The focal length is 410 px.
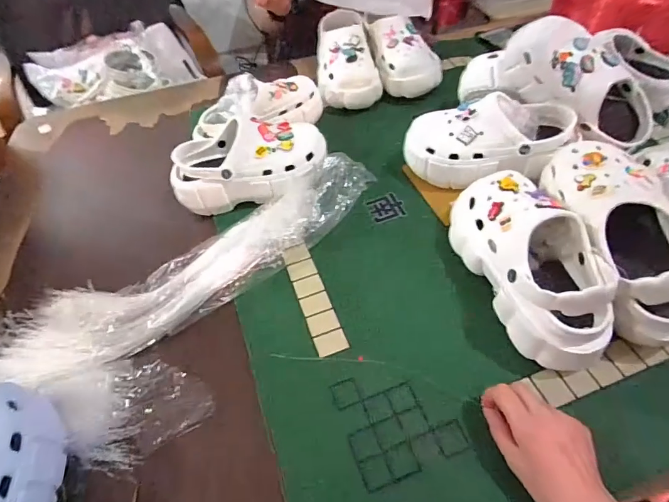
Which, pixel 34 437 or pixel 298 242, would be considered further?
pixel 298 242

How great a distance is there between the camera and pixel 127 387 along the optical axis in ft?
1.54

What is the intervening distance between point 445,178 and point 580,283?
24.8 centimetres

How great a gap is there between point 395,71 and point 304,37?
47.9 centimetres

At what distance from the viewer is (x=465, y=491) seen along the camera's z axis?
0.39 m

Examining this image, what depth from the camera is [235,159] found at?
2.009 feet

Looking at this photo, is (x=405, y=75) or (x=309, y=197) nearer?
(x=309, y=197)

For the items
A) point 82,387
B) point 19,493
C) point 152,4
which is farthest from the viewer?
point 152,4

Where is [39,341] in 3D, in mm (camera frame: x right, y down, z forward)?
(-372, 113, 510)

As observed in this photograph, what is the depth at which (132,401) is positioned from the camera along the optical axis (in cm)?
46.5

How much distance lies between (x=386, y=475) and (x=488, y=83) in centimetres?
59.6

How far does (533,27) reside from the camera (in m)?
0.58

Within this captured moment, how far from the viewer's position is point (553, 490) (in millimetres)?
359

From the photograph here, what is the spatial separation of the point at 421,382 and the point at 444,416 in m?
0.04

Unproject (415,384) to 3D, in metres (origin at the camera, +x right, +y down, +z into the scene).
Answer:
(0.092, 0.153, 0.463)

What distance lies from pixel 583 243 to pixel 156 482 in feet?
1.74

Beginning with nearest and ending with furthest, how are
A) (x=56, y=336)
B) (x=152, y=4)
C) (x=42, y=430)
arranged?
(x=42, y=430)
(x=56, y=336)
(x=152, y=4)

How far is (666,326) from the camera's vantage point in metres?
0.43

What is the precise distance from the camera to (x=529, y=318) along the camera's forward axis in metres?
0.43

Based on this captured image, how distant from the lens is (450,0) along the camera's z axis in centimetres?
233.9

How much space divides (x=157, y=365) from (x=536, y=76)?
0.65 metres

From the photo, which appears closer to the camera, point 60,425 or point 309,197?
point 60,425

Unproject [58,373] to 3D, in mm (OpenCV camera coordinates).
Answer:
(-324, 143, 475)
